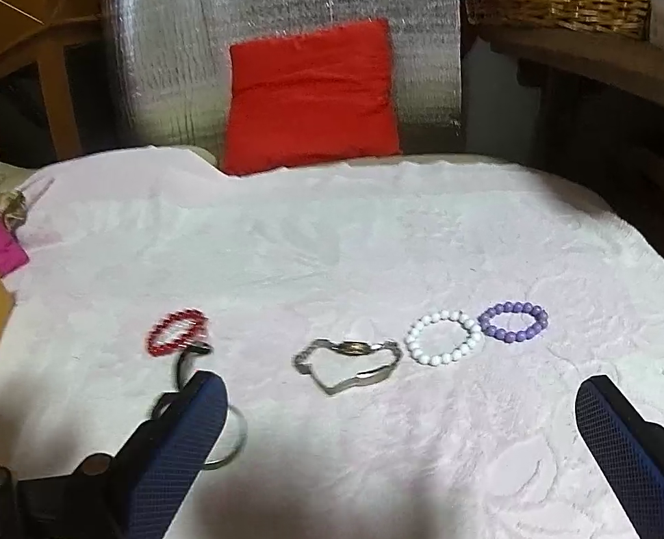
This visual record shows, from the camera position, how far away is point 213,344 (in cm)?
38.1

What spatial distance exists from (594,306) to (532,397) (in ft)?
0.46

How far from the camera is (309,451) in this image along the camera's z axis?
10.85 inches

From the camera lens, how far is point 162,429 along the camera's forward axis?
8.4 centimetres

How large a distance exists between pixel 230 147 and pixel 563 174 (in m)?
0.86

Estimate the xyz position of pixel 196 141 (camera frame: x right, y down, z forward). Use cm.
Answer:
(-41.3, -37.1, 117.2)

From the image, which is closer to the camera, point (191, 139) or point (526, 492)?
point (526, 492)

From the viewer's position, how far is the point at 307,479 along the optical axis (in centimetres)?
25.7

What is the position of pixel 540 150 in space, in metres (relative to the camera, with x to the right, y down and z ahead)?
(0.596, -0.345, 1.073)

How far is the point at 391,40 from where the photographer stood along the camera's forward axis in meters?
0.97

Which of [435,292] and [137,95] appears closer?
[435,292]

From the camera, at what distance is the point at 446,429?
0.905 feet

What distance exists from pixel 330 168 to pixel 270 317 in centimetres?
42.1

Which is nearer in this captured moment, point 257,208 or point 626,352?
point 626,352

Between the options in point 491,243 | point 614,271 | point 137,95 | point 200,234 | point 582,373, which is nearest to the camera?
point 582,373

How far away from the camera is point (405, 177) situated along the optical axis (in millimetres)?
679

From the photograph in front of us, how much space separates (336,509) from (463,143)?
3.520ft

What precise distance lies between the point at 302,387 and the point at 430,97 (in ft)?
3.10

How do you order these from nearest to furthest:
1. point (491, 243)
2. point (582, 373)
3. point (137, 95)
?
1. point (582, 373)
2. point (491, 243)
3. point (137, 95)

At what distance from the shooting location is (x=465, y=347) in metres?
0.34

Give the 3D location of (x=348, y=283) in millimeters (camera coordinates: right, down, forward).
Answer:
(17, 15, 437)

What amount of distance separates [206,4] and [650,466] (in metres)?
1.24

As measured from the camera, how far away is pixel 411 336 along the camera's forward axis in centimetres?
36.2
